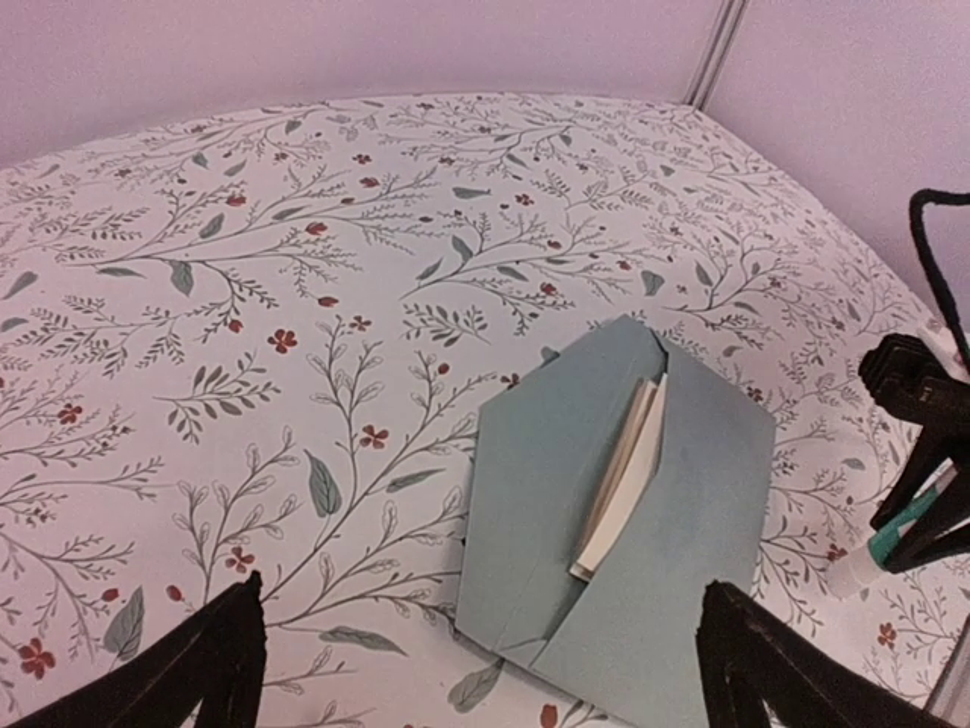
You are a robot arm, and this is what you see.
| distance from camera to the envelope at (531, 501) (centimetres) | 23.3 |
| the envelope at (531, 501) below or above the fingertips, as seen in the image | above |
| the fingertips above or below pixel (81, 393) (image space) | below |
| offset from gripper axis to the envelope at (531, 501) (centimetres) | right 2.3, down 7.4 |
